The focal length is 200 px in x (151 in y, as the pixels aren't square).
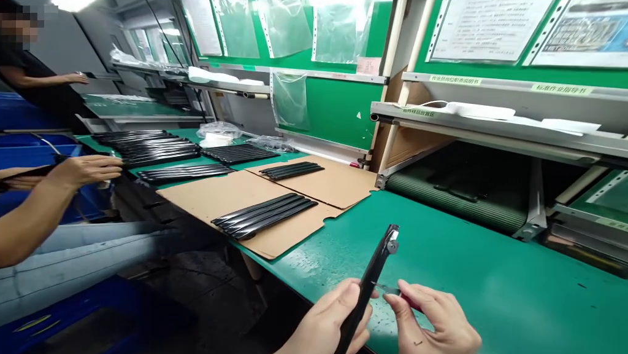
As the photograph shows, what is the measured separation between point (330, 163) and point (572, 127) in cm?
78.6

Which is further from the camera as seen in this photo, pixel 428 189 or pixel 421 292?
pixel 428 189

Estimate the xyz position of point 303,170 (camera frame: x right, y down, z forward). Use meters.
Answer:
(-0.035, -0.033, 0.854)

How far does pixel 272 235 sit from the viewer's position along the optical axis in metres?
0.475

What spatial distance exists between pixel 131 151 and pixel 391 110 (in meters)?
1.083

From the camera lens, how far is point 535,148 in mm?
341

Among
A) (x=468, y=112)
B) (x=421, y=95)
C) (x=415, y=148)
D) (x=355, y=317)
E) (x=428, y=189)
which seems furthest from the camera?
(x=415, y=148)

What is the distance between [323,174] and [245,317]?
42.87 inches

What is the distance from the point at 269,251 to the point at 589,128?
2.302 ft

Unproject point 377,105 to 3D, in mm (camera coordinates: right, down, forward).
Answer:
(184, -271, 564)

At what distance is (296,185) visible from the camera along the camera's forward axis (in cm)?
71.6

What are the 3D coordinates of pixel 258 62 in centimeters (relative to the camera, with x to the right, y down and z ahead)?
(-22.3, -66.2, 101.8)

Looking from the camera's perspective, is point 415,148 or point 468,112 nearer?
point 468,112

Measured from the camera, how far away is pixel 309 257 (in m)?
0.403

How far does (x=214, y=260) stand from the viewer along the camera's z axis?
4.866 ft

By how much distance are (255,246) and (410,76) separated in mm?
744

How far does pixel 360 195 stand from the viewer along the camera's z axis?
0.644 m

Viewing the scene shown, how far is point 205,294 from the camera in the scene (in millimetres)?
1202

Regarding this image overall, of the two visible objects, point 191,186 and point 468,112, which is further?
point 191,186

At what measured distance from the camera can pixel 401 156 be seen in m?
0.749

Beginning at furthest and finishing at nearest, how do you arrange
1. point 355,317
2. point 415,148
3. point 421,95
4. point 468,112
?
point 415,148, point 421,95, point 468,112, point 355,317

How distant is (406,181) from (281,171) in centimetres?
47.5

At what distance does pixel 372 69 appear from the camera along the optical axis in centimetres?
69.0
